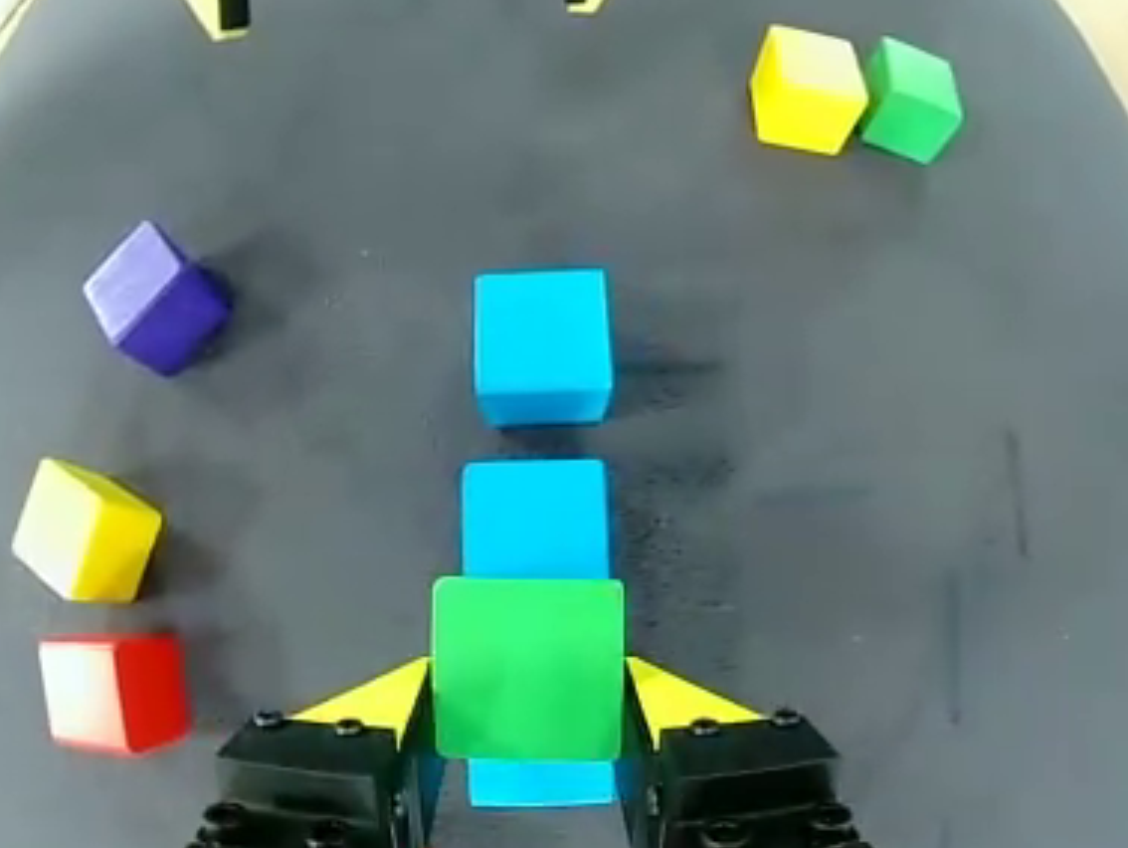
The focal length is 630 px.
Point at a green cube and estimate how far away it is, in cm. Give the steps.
Position in the image: (526, 652)
Edges: (434, 668), (622, 668)
Apparent size = 622 - 434 = 188 px
Real size ≈ 2.7 cm
Depth = focal length · real size / apparent size = 630 · 2.7 / 188 = 9.0 cm
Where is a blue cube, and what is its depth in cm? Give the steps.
Position in the image: (541, 323)
Edges: (474, 350), (608, 345)
Apparent size = √((608 - 474)² + (350 - 345)²) = 134 px
Real size ≈ 3.0 cm
Depth = focal length · real size / apparent size = 630 · 3.0 / 134 = 14.1 cm
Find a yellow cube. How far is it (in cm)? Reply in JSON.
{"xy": [807, 85], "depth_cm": 15.9}
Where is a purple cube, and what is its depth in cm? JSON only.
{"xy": [162, 309], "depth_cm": 14.9}
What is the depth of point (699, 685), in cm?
14.8
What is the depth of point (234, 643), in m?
0.15
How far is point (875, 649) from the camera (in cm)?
14.8
